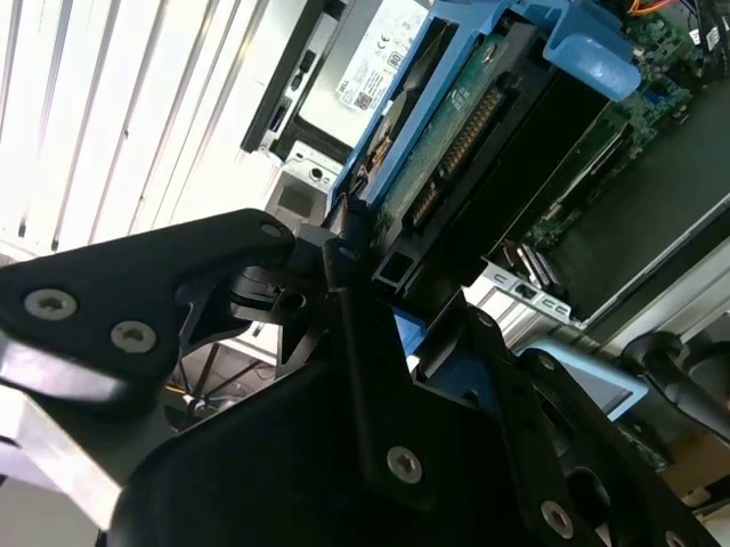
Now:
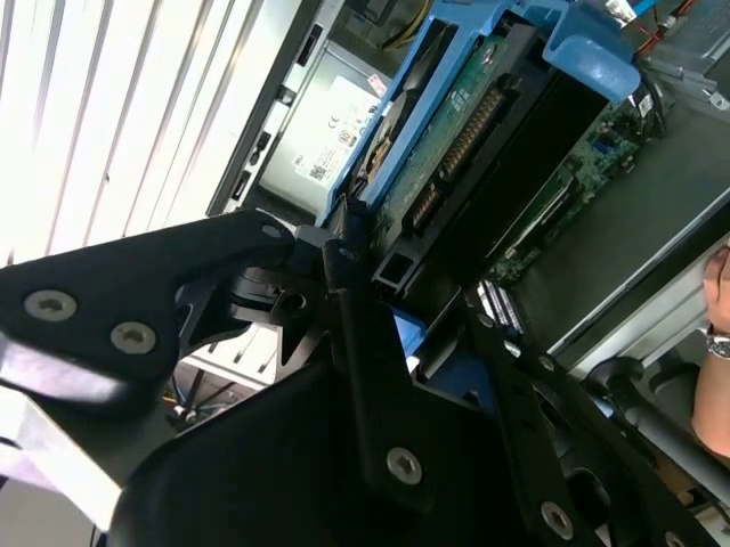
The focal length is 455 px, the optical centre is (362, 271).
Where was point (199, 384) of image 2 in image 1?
[207, 374]
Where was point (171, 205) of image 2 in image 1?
[193, 163]
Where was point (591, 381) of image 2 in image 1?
[626, 357]
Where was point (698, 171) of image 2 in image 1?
out of view
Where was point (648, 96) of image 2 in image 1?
[715, 28]
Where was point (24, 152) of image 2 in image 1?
[40, 103]
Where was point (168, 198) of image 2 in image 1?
[189, 155]
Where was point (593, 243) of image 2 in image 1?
[644, 197]
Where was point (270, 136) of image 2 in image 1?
[315, 55]
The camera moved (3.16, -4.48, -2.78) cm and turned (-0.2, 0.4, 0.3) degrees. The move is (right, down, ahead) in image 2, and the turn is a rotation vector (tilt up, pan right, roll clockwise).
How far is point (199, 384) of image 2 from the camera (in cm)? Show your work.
In image 1: (207, 374)
Lens distortion: small
With the camera's turn undone = (207, 374) rotated by (0.2, -0.4, -0.3) degrees = (204, 373)
Parallax in y = 373 − 384 = -11 px
Pixels from centre = 373 − 271 = 102 px
Depth = (focal length × move down − pixels from centre × move ahead) / parallax = (455 × (-4.48) − 102 × (-2.78)) / (-11) = (-2038.4 − (-283.56)) / (-11) = -1754.84 / (-11) = 159.5 cm
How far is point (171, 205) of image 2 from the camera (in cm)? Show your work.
In image 1: (193, 163)
Lens distortion: small
With the camera's turn undone = (193, 163) rotated by (0.2, -0.4, -0.3) degrees = (189, 162)
Parallax in y = 162 − 205 = -43 px
Pixels from centre = 162 − 271 = -109 px
Depth = (focal length × move down − pixels from centre × move ahead) / parallax = (455 × (-4.48) − (-109) × (-2.78)) / (-43) = (-2038.4 − 303.02) / (-43) = -2341.42 / (-43) = 54.5 cm
